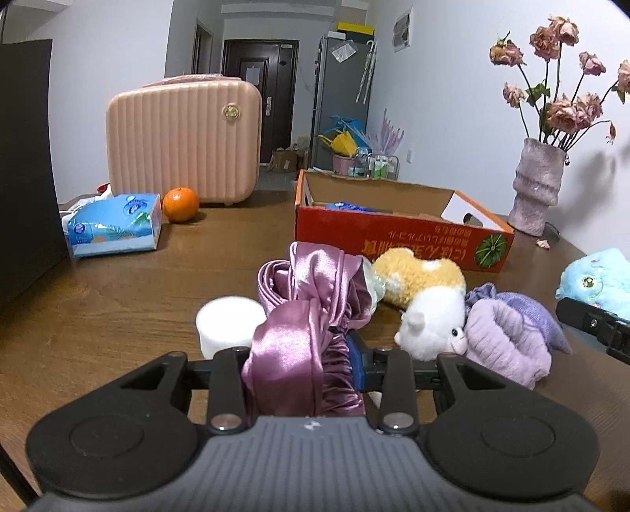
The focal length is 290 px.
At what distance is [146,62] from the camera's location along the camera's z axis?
189.8 cm

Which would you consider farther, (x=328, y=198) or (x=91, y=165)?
(x=91, y=165)

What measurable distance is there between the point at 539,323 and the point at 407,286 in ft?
0.50

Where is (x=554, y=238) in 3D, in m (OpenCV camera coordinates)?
(0.691, -0.073, 0.633)

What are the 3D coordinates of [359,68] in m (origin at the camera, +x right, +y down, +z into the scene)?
(0.480, -2.034, 2.556)

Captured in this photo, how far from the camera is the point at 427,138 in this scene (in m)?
1.60

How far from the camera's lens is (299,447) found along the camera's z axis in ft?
0.17

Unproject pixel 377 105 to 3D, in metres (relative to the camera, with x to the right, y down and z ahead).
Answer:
(0.614, -1.509, 2.483)

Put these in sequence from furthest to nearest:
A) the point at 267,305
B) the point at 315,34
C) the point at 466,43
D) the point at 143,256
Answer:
the point at 315,34 → the point at 466,43 → the point at 143,256 → the point at 267,305

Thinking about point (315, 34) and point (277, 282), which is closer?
point (277, 282)

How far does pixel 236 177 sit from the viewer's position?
0.51 metres

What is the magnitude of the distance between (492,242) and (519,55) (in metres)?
0.36

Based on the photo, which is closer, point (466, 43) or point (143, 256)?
point (143, 256)

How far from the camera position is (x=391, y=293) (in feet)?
0.96

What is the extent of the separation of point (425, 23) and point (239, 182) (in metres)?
1.94

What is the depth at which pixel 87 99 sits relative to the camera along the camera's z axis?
1.92 meters

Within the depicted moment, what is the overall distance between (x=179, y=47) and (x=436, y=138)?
2.60 metres

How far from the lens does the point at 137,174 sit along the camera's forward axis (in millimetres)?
471

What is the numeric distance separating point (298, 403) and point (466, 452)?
0.185ft

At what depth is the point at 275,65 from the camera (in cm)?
390.1

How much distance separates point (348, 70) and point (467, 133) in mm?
1965

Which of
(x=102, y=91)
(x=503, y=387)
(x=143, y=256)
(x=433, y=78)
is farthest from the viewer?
(x=102, y=91)

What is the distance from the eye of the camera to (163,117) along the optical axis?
42.9 cm
